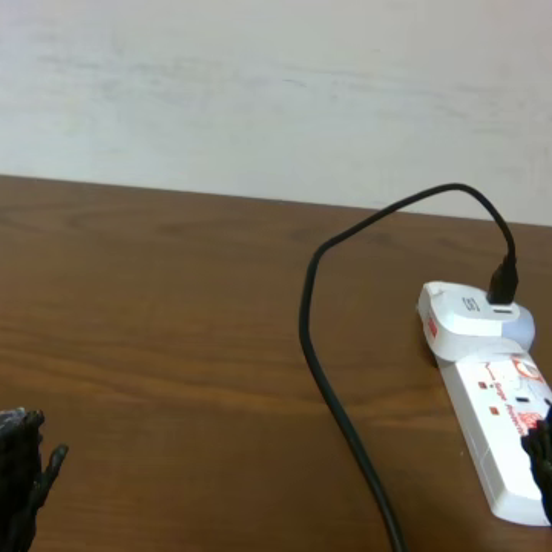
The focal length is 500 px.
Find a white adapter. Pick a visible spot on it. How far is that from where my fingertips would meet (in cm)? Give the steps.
Where the fingertips would meet: pixel (276, 456), depth ≈ 9.5 cm
White adapter: pixel (477, 331), depth ≈ 32.9 cm
Forward = object depth − fingertip depth = 32.9 − 9.5 = 23.4 cm
Right of the fingertips ≈ 13.3 cm
Down from the fingertips ≈ 0.4 cm
Distance = √(forward² + right² + down²) = √(23.4² + 13.3² + 0.4²) = 26.9 cm
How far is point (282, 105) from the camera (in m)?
0.550
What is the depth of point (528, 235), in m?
0.582
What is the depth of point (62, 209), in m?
0.543
